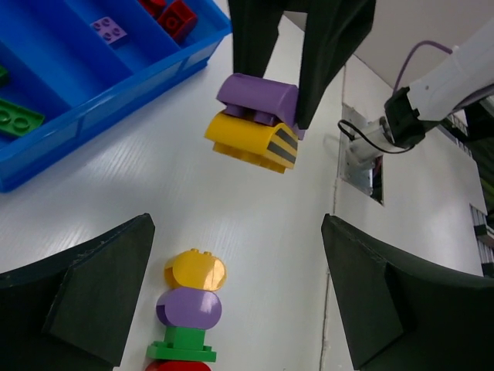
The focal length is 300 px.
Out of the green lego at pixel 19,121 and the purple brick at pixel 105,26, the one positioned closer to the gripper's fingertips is the green lego.
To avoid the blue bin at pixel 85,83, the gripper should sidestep right.
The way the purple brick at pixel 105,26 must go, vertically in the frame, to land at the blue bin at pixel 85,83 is down.
